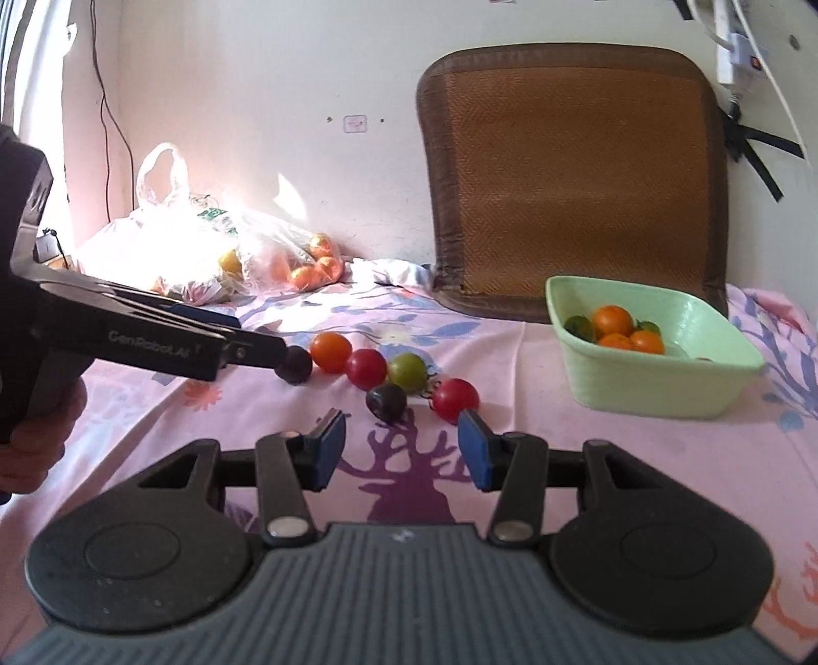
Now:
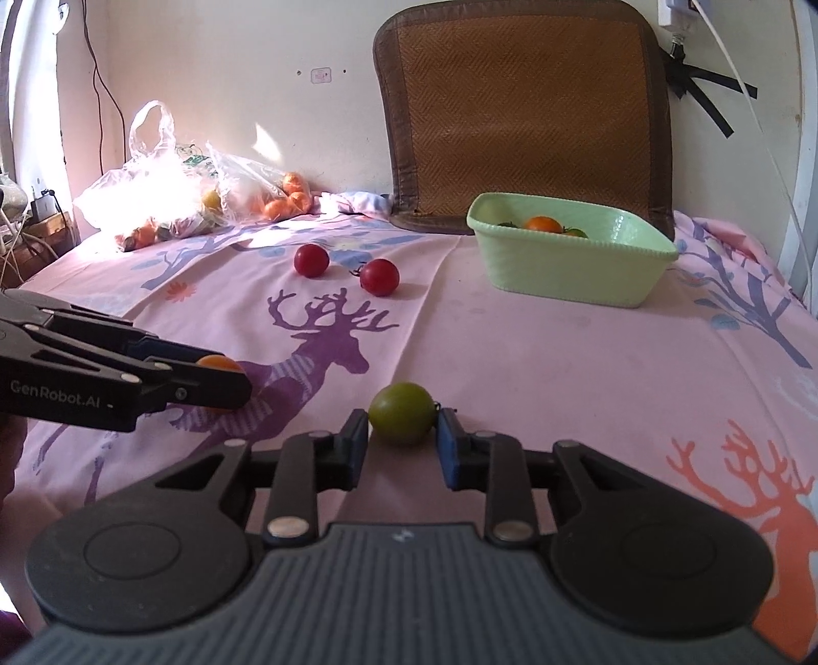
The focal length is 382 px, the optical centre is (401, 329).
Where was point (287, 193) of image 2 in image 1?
[315, 258]
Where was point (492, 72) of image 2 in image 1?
[549, 132]
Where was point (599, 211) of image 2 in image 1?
[667, 297]
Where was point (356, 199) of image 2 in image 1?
[394, 269]
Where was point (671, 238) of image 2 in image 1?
[726, 316]
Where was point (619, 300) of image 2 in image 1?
[703, 413]
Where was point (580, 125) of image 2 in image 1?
[641, 194]
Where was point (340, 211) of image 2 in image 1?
[376, 282]
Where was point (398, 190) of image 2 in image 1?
[441, 260]
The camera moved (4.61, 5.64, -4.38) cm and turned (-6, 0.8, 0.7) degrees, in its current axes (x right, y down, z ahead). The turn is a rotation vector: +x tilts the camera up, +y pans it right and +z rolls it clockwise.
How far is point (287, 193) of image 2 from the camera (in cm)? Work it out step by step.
Same point in image 1: (315, 258)
Lens distortion: too large to triangulate
Depth by eye ≈ 52.5 cm
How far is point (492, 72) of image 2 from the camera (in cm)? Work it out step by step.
Same point in image 1: (549, 132)
Lens distortion: too large to triangulate
Depth by eye ≈ 38.5 cm
